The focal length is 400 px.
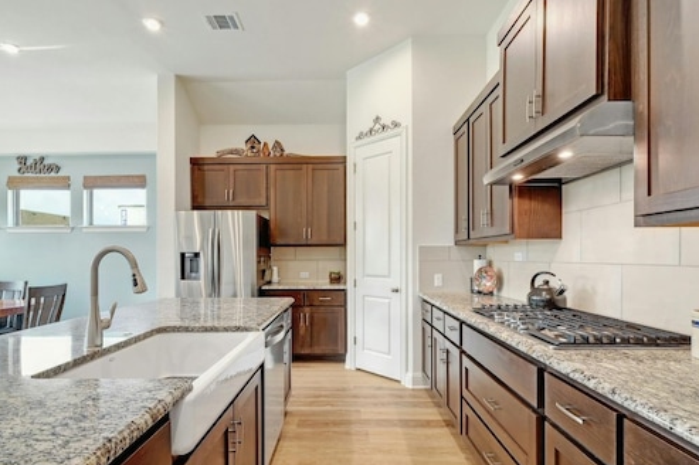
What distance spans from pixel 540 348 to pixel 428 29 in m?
3.30

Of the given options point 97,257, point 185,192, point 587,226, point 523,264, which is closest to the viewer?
point 97,257

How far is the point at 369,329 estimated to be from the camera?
13.5 feet

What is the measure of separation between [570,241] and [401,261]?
1.68 m

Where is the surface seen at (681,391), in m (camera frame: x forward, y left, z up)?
(0.93, -0.77, -0.37)

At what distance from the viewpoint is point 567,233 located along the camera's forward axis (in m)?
2.42

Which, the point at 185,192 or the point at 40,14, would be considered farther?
the point at 185,192

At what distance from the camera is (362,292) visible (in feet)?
13.9

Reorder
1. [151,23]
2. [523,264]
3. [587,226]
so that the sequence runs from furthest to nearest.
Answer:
[151,23] → [523,264] → [587,226]

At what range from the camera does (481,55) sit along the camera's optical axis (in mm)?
3922

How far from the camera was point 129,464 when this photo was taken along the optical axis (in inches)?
28.6

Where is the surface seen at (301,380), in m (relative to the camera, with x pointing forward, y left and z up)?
(3.85, 0.48, -1.47)

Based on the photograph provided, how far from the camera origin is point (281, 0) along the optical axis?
3.39 meters

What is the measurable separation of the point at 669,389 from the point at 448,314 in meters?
1.65

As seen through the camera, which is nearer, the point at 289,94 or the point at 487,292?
the point at 487,292

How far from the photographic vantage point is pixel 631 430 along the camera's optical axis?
93 centimetres

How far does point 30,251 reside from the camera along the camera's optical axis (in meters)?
5.70

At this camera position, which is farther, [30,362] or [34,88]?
[34,88]

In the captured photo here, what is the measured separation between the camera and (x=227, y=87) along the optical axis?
4.88 metres

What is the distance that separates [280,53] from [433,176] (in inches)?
80.0

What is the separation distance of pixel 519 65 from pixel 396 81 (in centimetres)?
204

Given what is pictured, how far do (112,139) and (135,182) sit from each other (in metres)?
0.65

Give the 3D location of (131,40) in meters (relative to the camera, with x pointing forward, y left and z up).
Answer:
(3.91, 2.11, 1.84)
